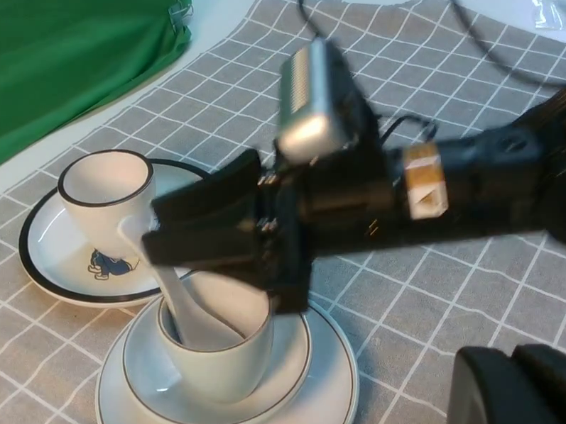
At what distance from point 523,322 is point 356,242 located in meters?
0.227

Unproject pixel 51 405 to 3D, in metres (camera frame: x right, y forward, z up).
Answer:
(-0.166, 0.452, -0.140)

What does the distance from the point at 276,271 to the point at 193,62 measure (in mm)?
579

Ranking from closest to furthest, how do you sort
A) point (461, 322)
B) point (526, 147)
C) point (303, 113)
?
point (303, 113), point (526, 147), point (461, 322)

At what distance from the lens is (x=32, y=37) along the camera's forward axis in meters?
0.677

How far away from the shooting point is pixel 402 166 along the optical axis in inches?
12.97

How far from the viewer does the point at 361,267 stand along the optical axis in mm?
550

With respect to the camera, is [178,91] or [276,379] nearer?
[276,379]

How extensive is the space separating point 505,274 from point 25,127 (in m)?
0.513

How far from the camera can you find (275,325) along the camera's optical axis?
0.446 m

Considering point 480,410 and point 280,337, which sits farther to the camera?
point 280,337

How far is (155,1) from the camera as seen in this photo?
0.816 meters

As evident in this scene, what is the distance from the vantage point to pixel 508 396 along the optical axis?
9.8 cm

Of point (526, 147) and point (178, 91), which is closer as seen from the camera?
point (526, 147)

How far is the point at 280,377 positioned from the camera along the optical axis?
16.64 inches

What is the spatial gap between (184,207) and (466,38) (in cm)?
62.2

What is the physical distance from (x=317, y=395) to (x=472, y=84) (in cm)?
47.5

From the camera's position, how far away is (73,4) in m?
0.709

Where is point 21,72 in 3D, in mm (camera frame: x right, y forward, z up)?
(-277, 675, 148)

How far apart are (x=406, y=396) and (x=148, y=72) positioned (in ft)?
1.760

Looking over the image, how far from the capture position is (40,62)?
691 millimetres

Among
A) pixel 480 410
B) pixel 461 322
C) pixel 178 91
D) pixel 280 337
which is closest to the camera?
pixel 480 410

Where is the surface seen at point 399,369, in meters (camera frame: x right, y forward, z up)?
(0.085, 0.470, -0.115)
